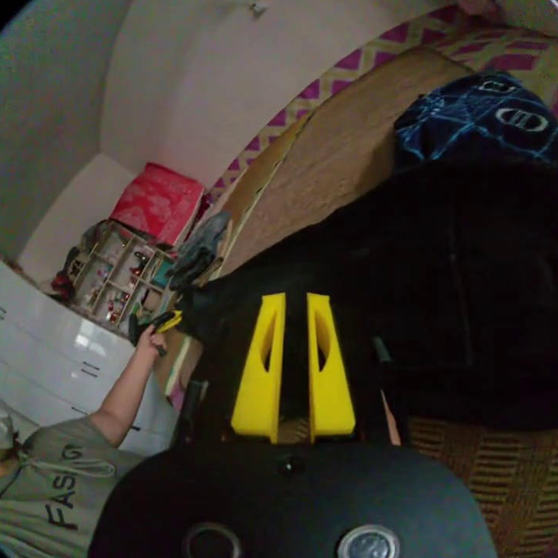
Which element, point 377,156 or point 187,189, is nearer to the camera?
point 377,156

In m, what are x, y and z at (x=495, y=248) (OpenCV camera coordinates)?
(0.188, -0.032, 0.135)

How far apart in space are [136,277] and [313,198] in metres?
3.047

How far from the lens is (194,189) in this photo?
287.9 centimetres

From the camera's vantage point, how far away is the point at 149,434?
203.9cm

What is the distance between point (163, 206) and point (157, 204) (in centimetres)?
9.7

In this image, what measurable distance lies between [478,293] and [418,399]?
0.334 feet

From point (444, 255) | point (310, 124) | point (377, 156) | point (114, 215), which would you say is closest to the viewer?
point (444, 255)

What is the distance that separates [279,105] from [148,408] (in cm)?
348.9

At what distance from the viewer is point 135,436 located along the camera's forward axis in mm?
1903

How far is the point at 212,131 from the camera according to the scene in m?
2.095

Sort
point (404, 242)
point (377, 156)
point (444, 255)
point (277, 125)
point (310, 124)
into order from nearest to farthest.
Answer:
point (444, 255)
point (404, 242)
point (377, 156)
point (310, 124)
point (277, 125)

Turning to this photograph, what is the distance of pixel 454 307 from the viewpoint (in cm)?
14.8

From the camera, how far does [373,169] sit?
42.8 cm

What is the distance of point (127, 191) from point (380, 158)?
333.7cm

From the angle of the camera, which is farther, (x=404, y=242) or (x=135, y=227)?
(x=135, y=227)

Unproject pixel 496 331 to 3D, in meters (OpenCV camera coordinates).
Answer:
(0.159, 0.035, 0.110)

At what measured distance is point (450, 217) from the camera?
0.623 ft

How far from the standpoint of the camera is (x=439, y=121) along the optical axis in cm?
25.2

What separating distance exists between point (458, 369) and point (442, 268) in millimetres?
95

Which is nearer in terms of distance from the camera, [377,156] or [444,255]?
[444,255]

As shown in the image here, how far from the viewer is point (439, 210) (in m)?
0.207

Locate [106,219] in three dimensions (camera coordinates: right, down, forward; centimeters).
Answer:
(-251.2, -90.5, 264.0)
